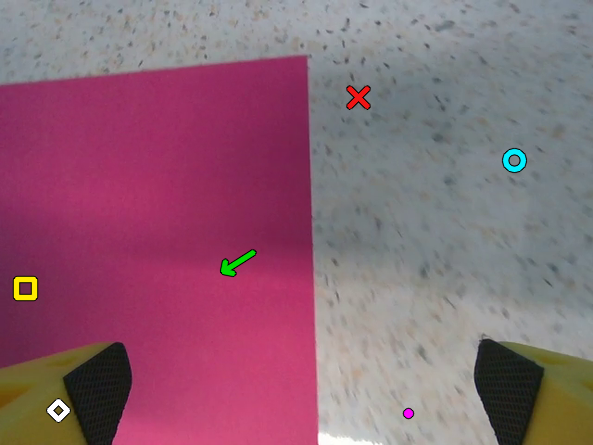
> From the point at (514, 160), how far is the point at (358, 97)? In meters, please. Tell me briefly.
Around 0.065 m, point to point.
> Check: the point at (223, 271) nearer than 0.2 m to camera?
yes
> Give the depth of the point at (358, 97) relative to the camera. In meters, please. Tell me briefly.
Depth: 0.146 m.
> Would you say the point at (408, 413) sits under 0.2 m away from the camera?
yes
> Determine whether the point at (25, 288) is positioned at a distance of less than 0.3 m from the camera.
yes
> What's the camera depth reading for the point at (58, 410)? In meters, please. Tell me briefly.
0.068 m or so.
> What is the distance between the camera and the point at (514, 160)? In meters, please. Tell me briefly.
Its depth is about 0.138 m.
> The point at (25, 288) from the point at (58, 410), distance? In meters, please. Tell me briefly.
About 0.128 m apart.
